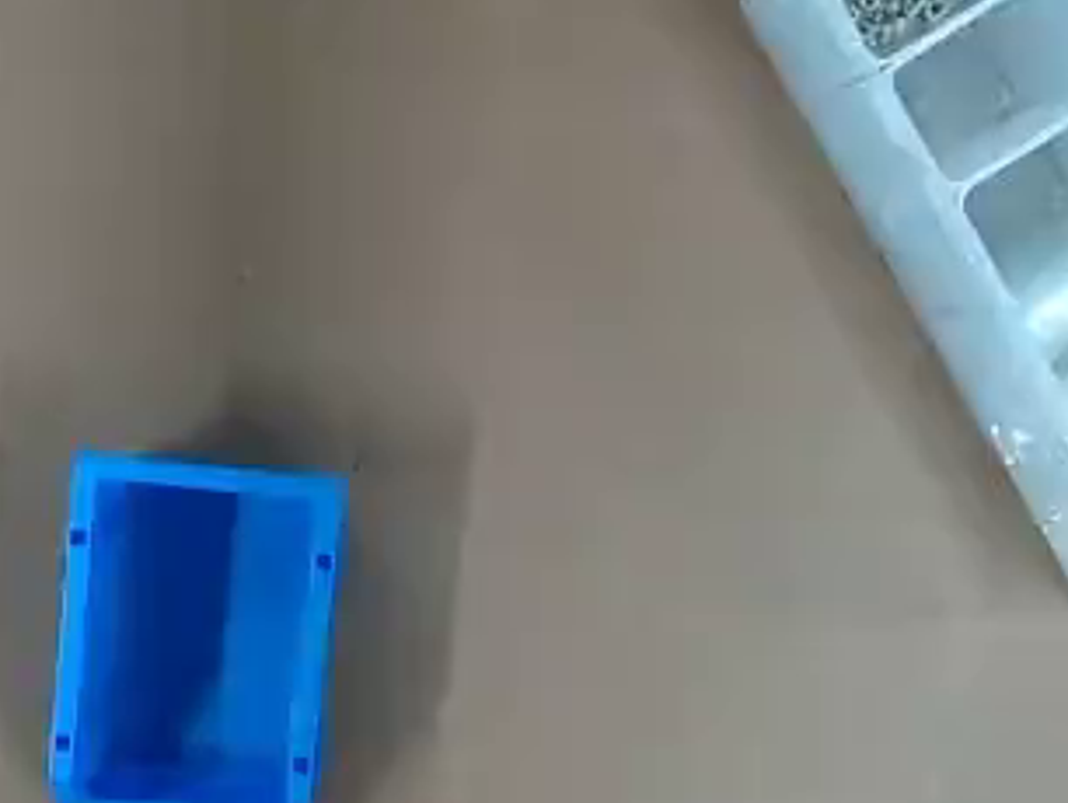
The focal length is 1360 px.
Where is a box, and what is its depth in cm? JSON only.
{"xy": [197, 567], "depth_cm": 63.9}
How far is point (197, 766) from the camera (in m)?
0.645
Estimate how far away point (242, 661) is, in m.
0.644
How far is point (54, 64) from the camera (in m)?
0.616
